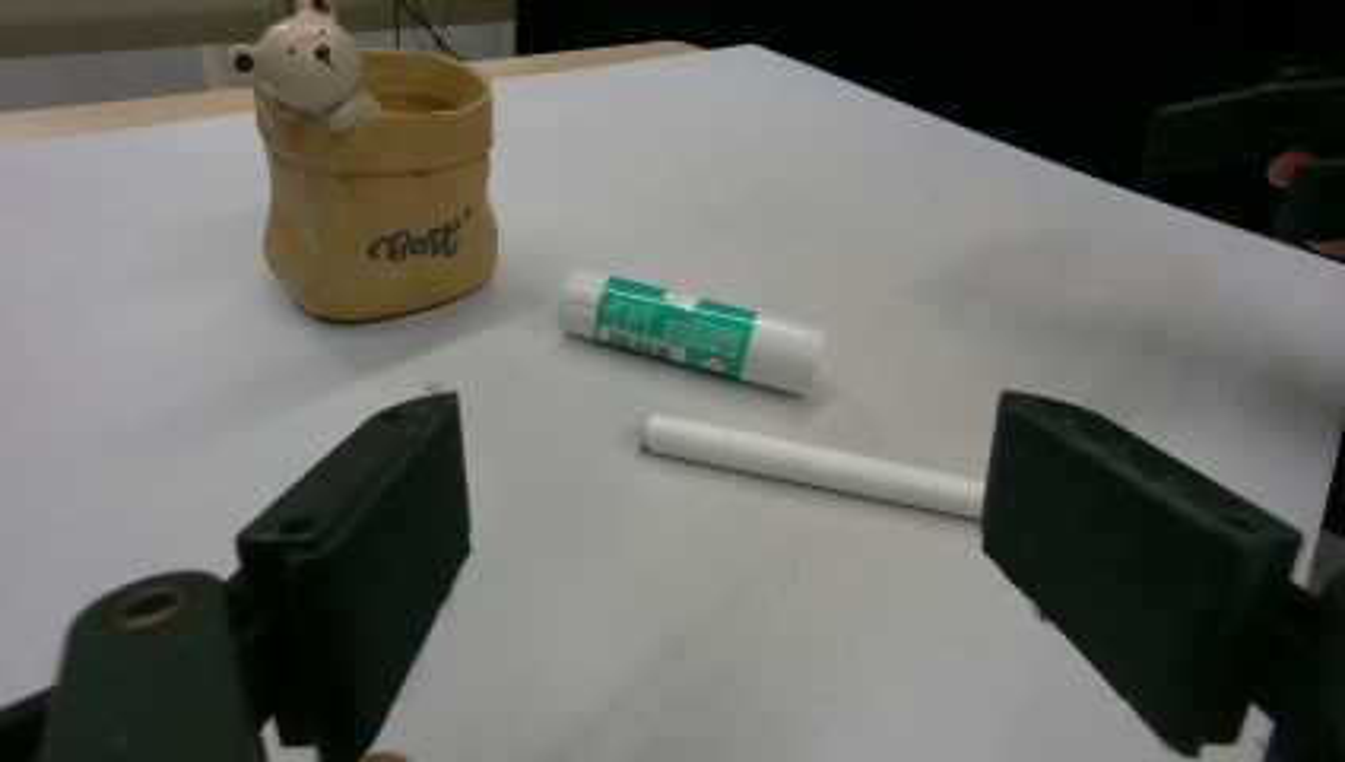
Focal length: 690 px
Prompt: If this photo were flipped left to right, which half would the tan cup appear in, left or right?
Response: Right

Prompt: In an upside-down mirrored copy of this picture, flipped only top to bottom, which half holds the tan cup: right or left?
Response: Left

